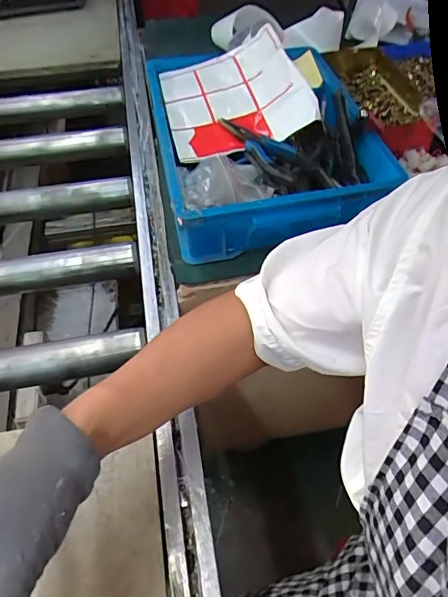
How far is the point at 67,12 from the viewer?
120.9 cm

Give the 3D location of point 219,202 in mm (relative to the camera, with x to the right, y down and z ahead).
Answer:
(-5, -112, 538)

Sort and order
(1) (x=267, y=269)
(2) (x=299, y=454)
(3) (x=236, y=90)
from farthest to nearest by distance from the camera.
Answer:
(2) (x=299, y=454)
(3) (x=236, y=90)
(1) (x=267, y=269)

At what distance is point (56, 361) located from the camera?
0.535 meters

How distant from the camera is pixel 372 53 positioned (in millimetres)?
800

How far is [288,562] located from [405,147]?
902 millimetres

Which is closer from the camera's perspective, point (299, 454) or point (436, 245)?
point (436, 245)

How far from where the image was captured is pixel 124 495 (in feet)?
1.397

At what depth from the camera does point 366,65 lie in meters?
0.796

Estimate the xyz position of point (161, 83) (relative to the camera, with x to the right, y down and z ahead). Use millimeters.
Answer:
(-97, -334, 718)

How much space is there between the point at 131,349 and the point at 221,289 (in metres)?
0.129

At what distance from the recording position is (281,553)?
1.049m

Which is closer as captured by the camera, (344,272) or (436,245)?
(436,245)

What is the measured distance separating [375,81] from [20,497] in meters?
0.796

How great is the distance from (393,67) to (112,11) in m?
1.080

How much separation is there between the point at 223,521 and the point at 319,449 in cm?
29.8

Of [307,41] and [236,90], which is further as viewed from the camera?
[307,41]

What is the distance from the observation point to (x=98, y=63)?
3.281ft

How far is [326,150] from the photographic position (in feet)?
2.105

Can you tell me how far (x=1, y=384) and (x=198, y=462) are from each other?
259 mm

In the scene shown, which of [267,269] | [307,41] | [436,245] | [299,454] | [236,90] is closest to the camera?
[436,245]

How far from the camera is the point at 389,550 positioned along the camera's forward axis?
30.1cm

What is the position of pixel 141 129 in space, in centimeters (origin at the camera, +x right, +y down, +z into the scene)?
(-14.2, -29.1, 79.6)
